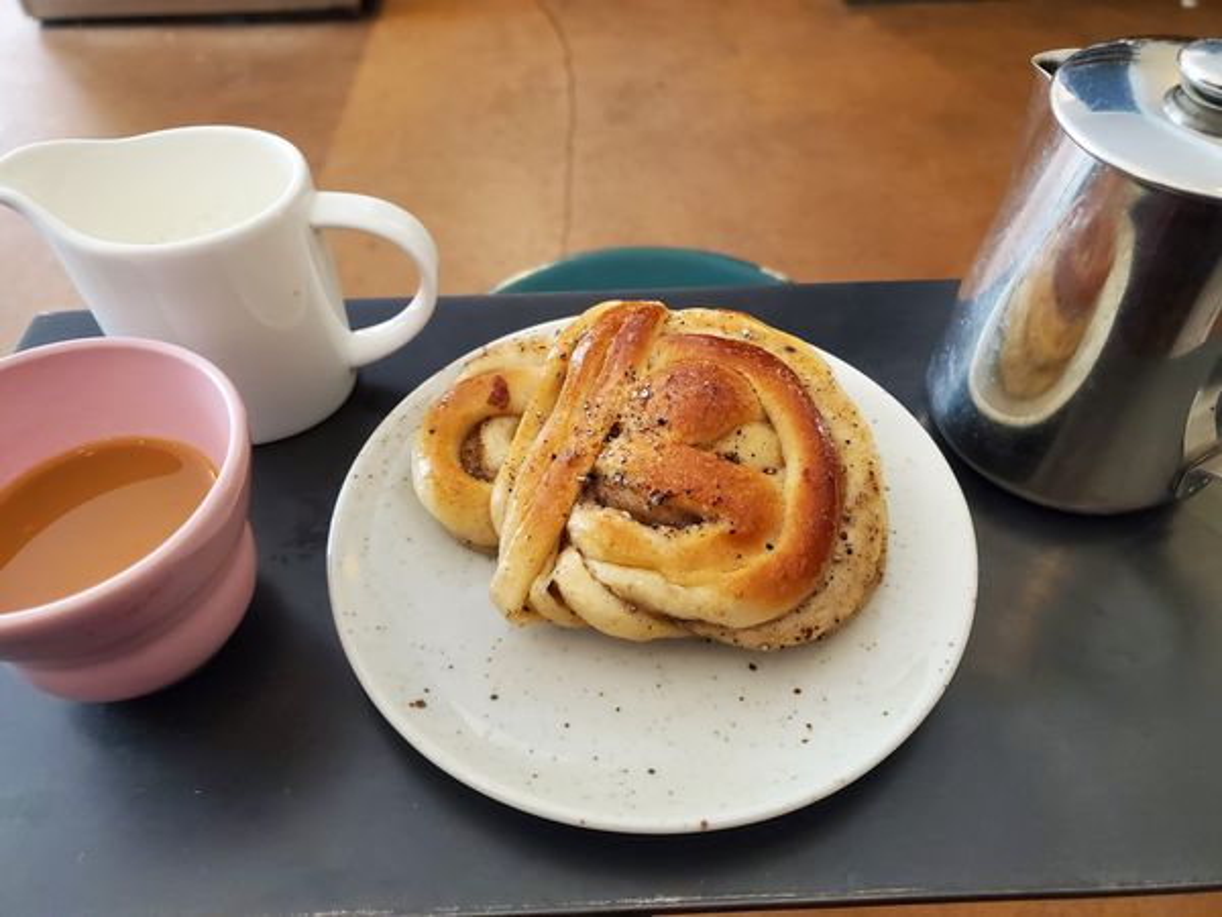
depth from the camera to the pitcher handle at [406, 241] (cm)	44.9
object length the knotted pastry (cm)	13.4
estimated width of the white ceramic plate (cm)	16.6
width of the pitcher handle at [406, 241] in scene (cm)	4.1
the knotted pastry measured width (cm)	9.4
